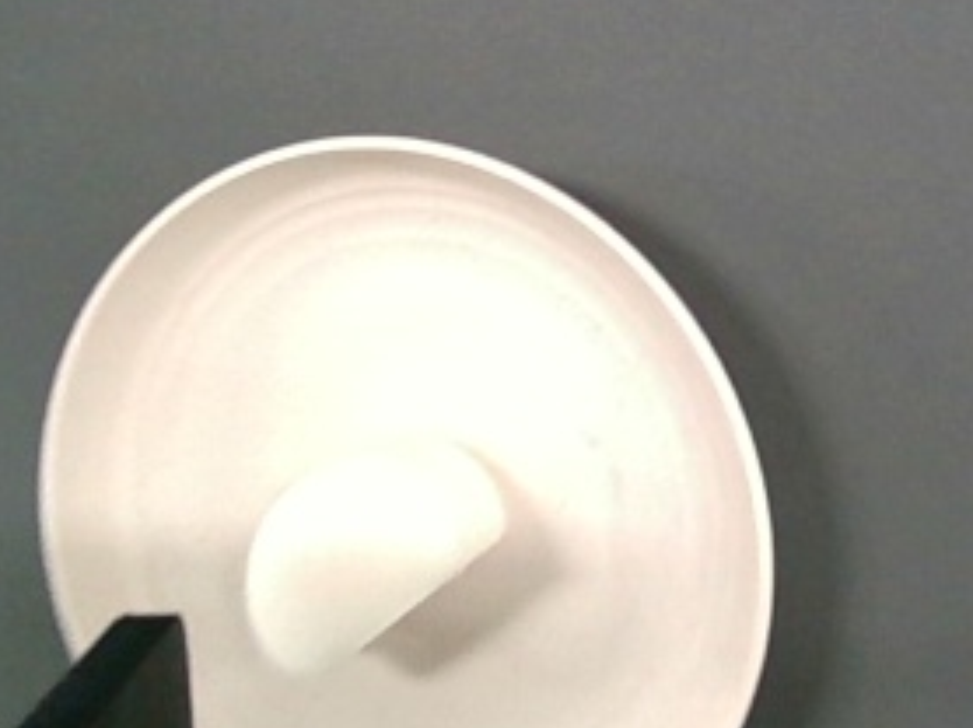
The bun width? Roughly is fine. Say it as you would aloud.
=> four centimetres
What length does the bun have? Roughly is fine. Say it as you would aloud.
=> seven centimetres
